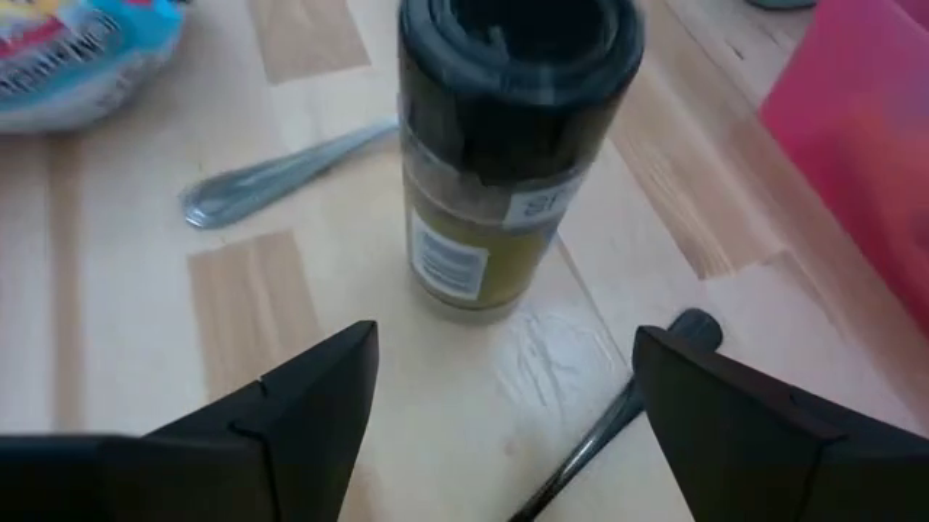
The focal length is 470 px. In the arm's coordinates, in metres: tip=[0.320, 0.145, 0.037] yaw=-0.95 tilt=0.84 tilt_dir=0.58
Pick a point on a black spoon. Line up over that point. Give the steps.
Black spoon: at (610, 422)
Going straight down, the gripper lands at: (489, 390)
Offset right in the image ≈ 0.040 m
Offset up in the image ≈ -0.010 m
Image right, in the arm's axes = (cos(yaw), sin(yaw)) = (cos(-0.95), sin(-0.95)) = (0.582, -0.813)
Image up, in the arm's axes = (-sin(yaw), cos(yaw)) = (0.813, 0.582)
Move = offset right × image right + offset up × image up = 0.040 × (0.582, -0.813) + (-0.010) × (0.813, 0.582) = (0.015, -0.038) m
New position = tip + move = (0.320, 0.145) + (0.015, -0.038) = (0.335, 0.107) m
Length of the move = √(0.015² + (-0.038)²) = 0.041 m
Lined up before moving (within 0.02 m)? 0.041 ≥ 0.02, so no
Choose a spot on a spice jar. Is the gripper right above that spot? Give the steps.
Spice jar: at (511, 151)
Going straight down, the gripper lands at: (489, 390)
Offset right in the image ≈ -0.005 m (measured in the arm's xy plane; from this camera angle, the point appears right of the landing spot)
Offset up in the image ≈ 0.021 m
Image right, in the arm's axes = (cos(yaw), sin(yaw)) = (cos(-0.95), sin(-0.95)) = (0.582, -0.813)
Image up, in the arm's axes = (-sin(yaw), cos(yaw)) = (0.813, 0.582)
Move = offset right × image right + offset up × image up = -0.005 × (0.582, -0.813) + 0.021 × (0.813, 0.582) = (0.014, 0.016) m
New position = tip + move = (0.320, 0.145) + (0.014, 0.016) = (0.334, 0.161) m
Length of the move = √(0.014² + 0.016²) = 0.021 m
Lined up (within 0.02 m)? 0.021 ≥ 0.02, so no
